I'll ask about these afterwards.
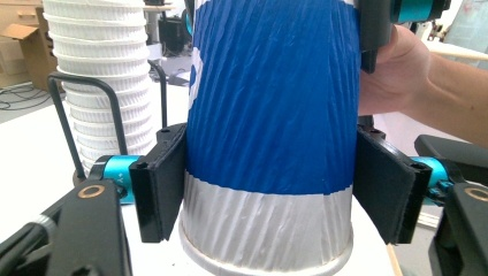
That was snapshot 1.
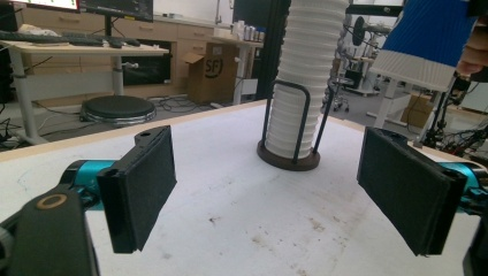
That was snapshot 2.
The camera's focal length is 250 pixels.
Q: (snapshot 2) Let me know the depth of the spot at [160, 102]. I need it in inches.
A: 102in from the camera.
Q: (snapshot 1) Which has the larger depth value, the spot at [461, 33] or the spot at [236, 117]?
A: The spot at [461, 33].
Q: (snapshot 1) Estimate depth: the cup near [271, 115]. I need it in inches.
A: Looks like 3in.
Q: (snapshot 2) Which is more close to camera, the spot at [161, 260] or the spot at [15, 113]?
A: That's the spot at [161, 260].
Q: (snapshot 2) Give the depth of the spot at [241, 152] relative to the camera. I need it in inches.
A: Approximately 17in.
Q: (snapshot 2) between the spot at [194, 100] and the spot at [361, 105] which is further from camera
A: I'd go with the spot at [361, 105].
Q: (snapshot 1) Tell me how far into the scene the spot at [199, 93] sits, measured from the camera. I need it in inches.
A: Somewhere near 3in.
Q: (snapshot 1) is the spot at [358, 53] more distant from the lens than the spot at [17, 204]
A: Nope
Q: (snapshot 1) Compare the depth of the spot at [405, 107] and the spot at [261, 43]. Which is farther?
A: The spot at [405, 107], by depth.
